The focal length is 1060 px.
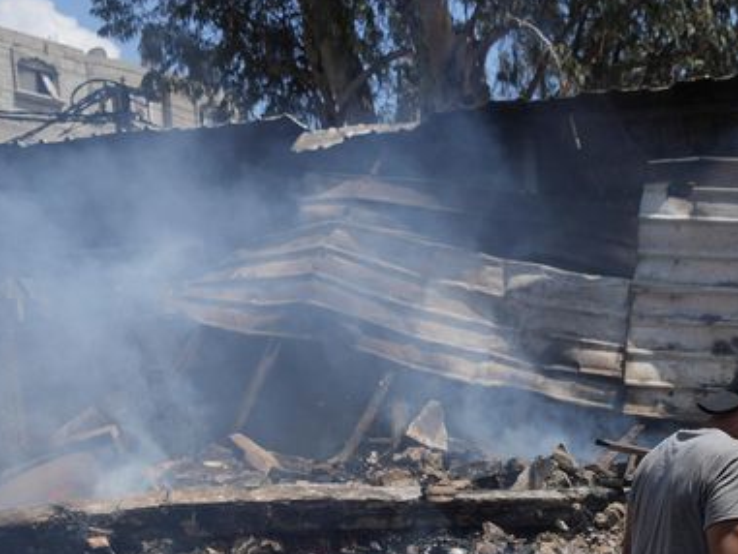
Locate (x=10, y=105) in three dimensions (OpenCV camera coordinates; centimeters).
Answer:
(-1282, -611, 3740)

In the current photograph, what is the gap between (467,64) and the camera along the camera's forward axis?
16.6m

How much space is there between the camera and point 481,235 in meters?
11.6

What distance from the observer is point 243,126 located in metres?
12.5

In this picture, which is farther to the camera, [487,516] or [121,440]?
[121,440]

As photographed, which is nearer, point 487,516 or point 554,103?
point 487,516

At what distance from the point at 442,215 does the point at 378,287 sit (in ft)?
3.68

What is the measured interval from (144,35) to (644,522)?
17.0m

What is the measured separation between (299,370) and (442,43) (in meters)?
6.49

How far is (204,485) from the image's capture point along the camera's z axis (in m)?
9.63

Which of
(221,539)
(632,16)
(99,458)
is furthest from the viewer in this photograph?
(632,16)

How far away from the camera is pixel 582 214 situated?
11349 millimetres

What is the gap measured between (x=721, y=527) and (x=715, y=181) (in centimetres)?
782

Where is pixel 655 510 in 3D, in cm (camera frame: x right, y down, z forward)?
(89, 74, 340)

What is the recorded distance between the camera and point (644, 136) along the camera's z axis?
1117 cm

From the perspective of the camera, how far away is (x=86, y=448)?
35.2ft

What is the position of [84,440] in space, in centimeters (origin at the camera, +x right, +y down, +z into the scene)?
(-300, 172, 1080)

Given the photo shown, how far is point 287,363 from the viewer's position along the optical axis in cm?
1154

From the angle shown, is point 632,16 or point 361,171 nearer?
point 361,171

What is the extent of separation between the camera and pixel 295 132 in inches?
489

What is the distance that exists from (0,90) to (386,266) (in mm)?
29141

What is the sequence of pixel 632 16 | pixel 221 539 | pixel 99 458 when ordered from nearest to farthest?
pixel 221 539
pixel 99 458
pixel 632 16

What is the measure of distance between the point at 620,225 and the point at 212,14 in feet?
31.7
